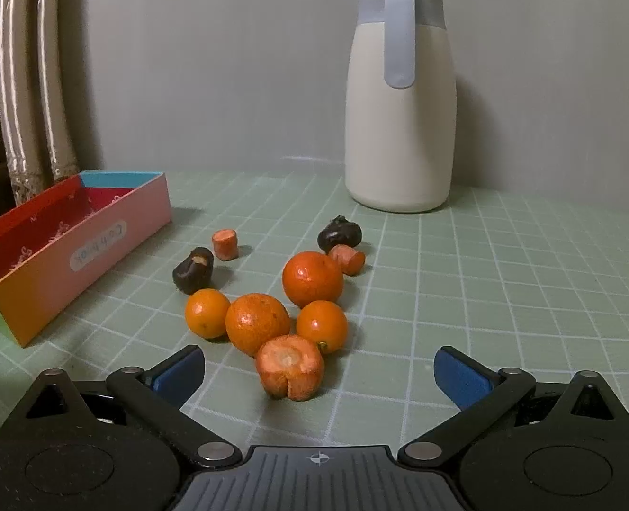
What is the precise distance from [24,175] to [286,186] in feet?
1.999

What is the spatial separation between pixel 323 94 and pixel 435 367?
463 mm

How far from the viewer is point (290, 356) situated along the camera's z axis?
0.180 meters

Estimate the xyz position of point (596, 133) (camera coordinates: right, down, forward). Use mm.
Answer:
(413, -183, 377)

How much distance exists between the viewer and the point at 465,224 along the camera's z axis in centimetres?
36.2

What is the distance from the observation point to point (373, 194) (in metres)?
0.385

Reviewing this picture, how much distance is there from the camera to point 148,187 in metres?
0.337

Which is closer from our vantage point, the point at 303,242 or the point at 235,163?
the point at 303,242

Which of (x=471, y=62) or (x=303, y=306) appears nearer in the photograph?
(x=303, y=306)

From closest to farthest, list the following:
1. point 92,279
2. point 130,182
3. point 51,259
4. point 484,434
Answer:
1. point 484,434
2. point 51,259
3. point 92,279
4. point 130,182

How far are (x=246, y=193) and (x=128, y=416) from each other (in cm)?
40.7

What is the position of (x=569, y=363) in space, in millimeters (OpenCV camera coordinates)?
(168, 70, 182)

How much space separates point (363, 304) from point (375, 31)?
0.871 feet

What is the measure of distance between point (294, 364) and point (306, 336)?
0.081ft

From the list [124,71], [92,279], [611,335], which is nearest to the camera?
[611,335]

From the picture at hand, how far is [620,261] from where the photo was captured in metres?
0.283

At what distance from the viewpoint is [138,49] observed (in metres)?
0.535

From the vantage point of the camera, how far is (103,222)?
28.2 centimetres

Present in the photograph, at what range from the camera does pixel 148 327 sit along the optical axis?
23.3cm

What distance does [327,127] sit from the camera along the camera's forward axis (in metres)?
0.515

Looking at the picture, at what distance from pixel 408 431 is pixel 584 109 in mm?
502

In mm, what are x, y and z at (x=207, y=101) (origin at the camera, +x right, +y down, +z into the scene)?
(-184, -266, 552)

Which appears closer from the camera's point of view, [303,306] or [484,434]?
[484,434]
